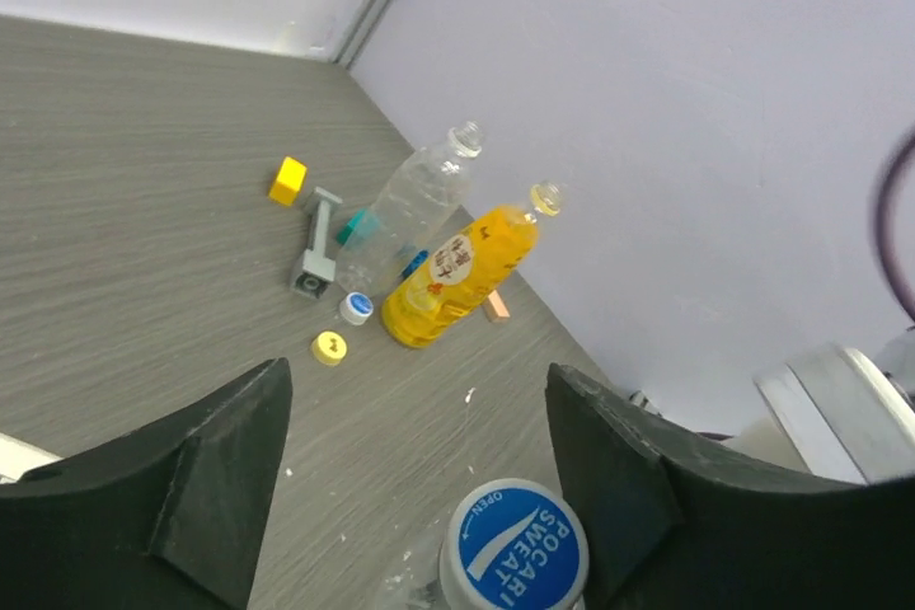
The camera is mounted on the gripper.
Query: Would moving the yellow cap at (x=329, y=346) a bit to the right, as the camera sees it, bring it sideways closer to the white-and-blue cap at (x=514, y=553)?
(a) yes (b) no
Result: a
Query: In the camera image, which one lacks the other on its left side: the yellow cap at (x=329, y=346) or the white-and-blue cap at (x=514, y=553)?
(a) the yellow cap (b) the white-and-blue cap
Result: a
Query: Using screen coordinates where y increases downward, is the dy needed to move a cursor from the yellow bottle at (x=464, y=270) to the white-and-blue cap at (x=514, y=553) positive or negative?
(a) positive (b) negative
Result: a
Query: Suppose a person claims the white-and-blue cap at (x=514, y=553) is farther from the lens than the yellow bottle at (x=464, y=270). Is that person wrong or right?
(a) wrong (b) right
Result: a
